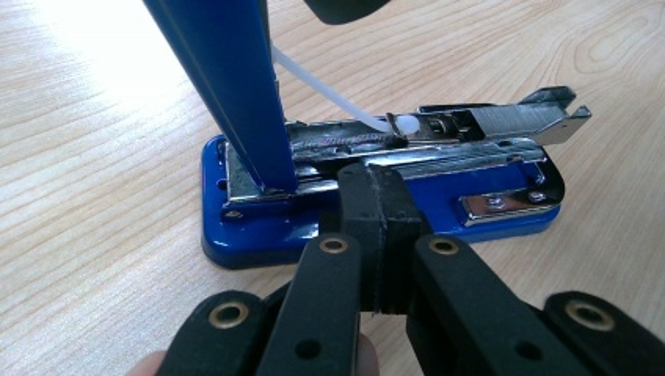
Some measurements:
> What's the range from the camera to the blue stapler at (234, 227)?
10.5 centimeters.
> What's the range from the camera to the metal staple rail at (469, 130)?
11.5 centimeters.
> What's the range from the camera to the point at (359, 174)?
8.2 centimeters.
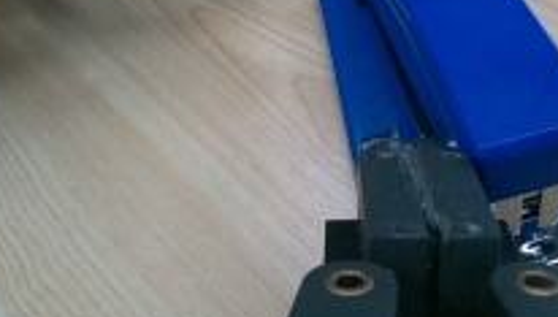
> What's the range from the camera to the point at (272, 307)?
14.5 centimeters.
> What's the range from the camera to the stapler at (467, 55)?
10.1 centimeters.
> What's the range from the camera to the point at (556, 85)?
10.2 centimeters.
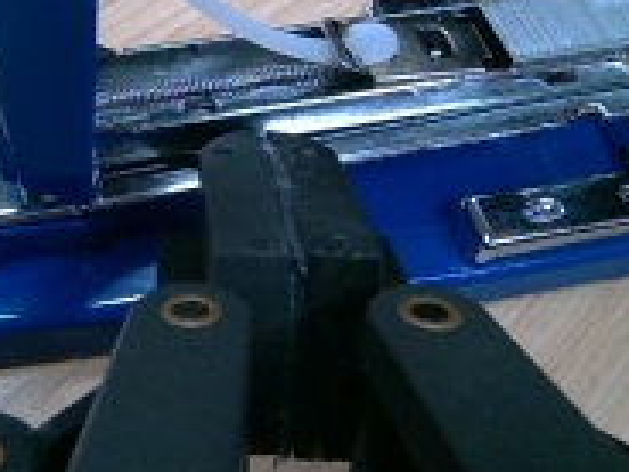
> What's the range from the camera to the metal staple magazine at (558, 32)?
12.0 centimeters.
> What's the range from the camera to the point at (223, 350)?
6.5 centimeters.
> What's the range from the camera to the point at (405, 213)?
12.3 centimeters.
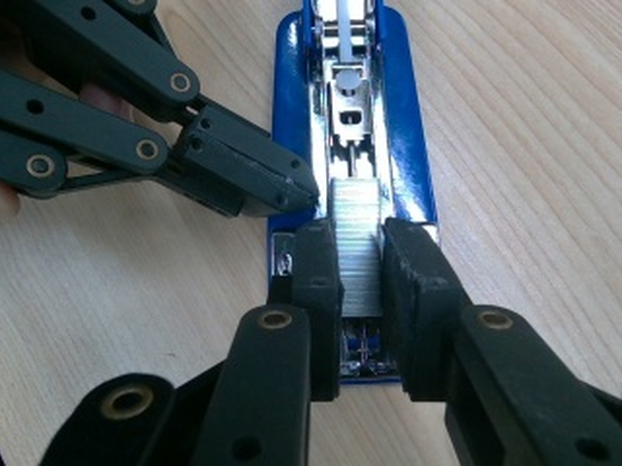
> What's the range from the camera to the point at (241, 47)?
16.7 centimeters.
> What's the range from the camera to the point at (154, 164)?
10.1 centimeters.
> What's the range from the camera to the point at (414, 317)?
7.3 centimeters.
